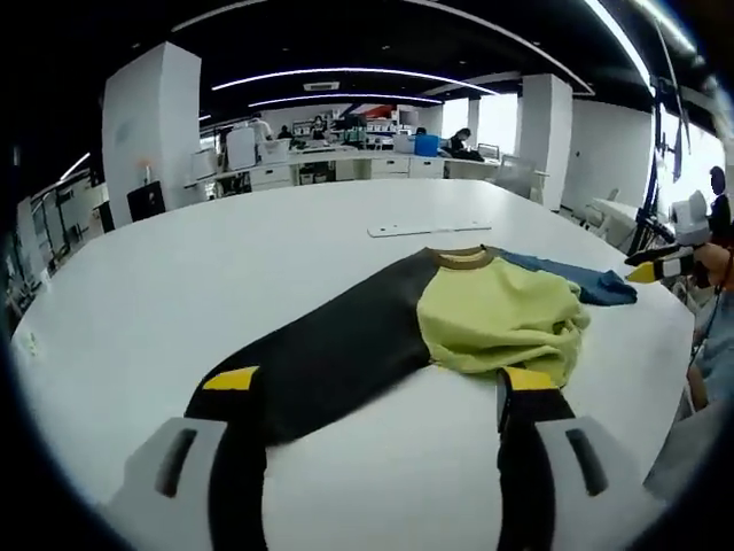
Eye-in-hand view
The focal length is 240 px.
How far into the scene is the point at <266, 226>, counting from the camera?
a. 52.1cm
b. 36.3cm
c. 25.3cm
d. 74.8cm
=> a. 52.1cm
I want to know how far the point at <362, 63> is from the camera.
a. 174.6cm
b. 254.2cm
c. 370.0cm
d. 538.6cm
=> c. 370.0cm
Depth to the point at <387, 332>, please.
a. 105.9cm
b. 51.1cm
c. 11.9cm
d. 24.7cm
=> d. 24.7cm
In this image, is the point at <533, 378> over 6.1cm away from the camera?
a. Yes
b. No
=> a. Yes
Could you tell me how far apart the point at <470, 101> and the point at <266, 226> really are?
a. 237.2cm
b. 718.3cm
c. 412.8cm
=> b. 718.3cm
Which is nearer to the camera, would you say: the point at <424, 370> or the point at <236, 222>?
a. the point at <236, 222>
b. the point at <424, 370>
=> b. the point at <424, 370>
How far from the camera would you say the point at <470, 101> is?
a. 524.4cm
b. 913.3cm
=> a. 524.4cm
